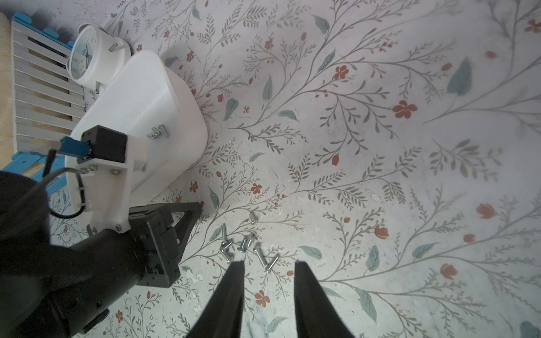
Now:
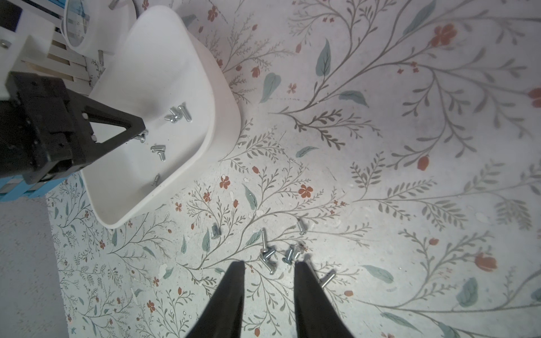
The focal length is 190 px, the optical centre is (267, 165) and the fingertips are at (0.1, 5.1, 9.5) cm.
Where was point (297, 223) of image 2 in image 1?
[250, 216]
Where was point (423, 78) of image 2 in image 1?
[331, 100]
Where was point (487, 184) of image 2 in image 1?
[376, 172]
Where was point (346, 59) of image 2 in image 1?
[282, 88]
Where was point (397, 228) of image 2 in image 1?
[322, 212]
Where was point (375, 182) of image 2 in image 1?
[305, 177]
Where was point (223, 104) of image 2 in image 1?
[192, 122]
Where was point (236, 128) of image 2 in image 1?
[203, 141]
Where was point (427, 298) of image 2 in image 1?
[346, 268]
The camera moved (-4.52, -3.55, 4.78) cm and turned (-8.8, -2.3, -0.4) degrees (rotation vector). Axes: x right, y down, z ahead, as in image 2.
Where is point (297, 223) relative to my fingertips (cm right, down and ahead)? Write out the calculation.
Same point in image 1: (250, 216)
Lens distortion: small
Without the rotation = (250, 216) rotated by (8.8, 2.3, 0.4) degrees = (258, 186)
Disparity in x = 258 - 297 = -39 px
Pixels from centre = 258 - 267 = -9 px
Depth = (focal length * move right - pixels from centre * move ahead) / disparity = (190 * (-4.52) - (-9) * 4.78) / (-39) = (-858.8 - (-43.02)) / (-39) = -815.78 / (-39) = 20.9 cm
Right of the camera: about 3.3 cm
Down from the camera: about 6.0 cm
From the fingertips = (right, down, depth) - fingertips = (3.3, 6.0, 20.9) - (0.1, 5.1, 9.5) = (3.2, 0.9, 11.4) cm
Between the fingers? no
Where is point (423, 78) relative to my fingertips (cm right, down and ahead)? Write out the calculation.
Same point in image 1: (331, 100)
Lens distortion: small
Without the rotation = (331, 100) rotated by (8.8, 2.3, 0.4) degrees = (345, 65)
Disparity in x = 345 - 423 = -78 px
Pixels from centre = 345 - 267 = 78 px
Depth = (focal length * move right - pixels from centre * move ahead) / disparity = (190 * (-4.52) - 78 * 4.78) / (-78) = (-858.8 - 372.84) / (-78) = -1231.64 / (-78) = 15.8 cm
Right of the camera: about 13.0 cm
Down from the camera: about -6.8 cm
From the fingertips = (right, down, depth) - fingertips = (13.0, -6.8, 15.8) - (0.1, 5.1, 9.5) = (12.9, -11.9, 6.3) cm
Between the fingers? no
